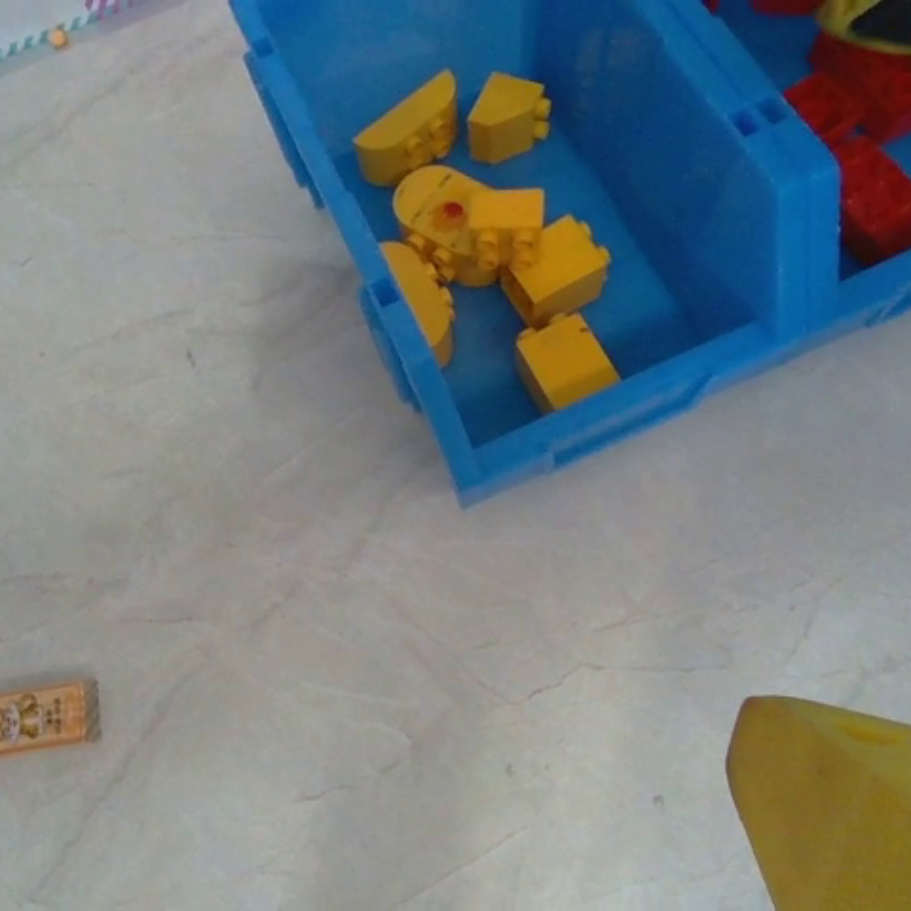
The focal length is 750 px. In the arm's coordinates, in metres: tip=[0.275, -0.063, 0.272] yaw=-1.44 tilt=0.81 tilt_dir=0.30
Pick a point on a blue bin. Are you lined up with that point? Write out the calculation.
Blue bin: at (693, 171)
Where the gripper would land if lowered straight down: (456, 727)
Error right in the image ≈ 0.111 m
Error up in the image ≈ 0.210 m
Image right, in the arm's axes = (cos(yaw), sin(yaw)) = (cos(-1.44), sin(-1.44)) = (0.130, -0.991)
Image up, in the arm's axes = (-sin(yaw), cos(yaw)) = (0.991, 0.130)
Move = error right × image right + error up × image up = 0.111 × (0.130, -0.991) + 0.210 × (0.991, 0.130) = (0.223, -0.083) m
Target = tip + move = (0.275, -0.063) + (0.223, -0.083) = (0.498, -0.146) m
Distance to move = √(0.223² + (-0.083)²) = 0.238 m
Lined up (within 0.02 m)? 0.238 ≥ 0.02, so no
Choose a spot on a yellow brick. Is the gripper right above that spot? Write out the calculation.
Yellow brick: at (562, 361)
Where the gripper would land if lowered straight down: (456, 727)
Error right in the image ≈ 0.058 m
Error up in the image ≈ 0.154 m
Image right, in the arm's axes = (cos(yaw), sin(yaw)) = (cos(-1.44), sin(-1.44)) = (0.130, -0.991)
Image up, in the arm's axes = (-sin(yaw), cos(yaw)) = (0.991, 0.130)
Move = error right × image right + error up × image up = 0.058 × (0.130, -0.991) + 0.154 × (0.991, 0.130) = (0.160, -0.037) m
Target = tip + move = (0.275, -0.063) + (0.160, -0.037) = (0.435, -0.100) m
Distance to move = √(0.160² + (-0.037)²) = 0.164 m
Lined up (within 0.02 m)? 0.164 ≥ 0.02, so no
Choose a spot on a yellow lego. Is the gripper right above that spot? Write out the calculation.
Yellow lego: at (416, 133)
Where the gripper would land if lowered straight down: (456, 727)
Error right in the image ≈ -0.002 m
Error up in the image ≈ 0.294 m
Image right, in the arm's axes = (cos(yaw), sin(yaw)) = (cos(-1.44), sin(-1.44)) = (0.130, -0.991)
Image up, in the arm's axes = (-sin(yaw), cos(yaw)) = (0.991, 0.130)
Move = error right × image right + error up × image up = -0.002 × (0.130, -0.991) + 0.294 × (0.991, 0.130) = (0.291, 0.040) m
Target = tip + move = (0.275, -0.063) + (0.291, 0.040) = (0.566, -0.023) m
Distance to move = √(0.291² + 0.040²) = 0.294 m
Lined up (within 0.02 m)? 0.294 ≥ 0.02, so no
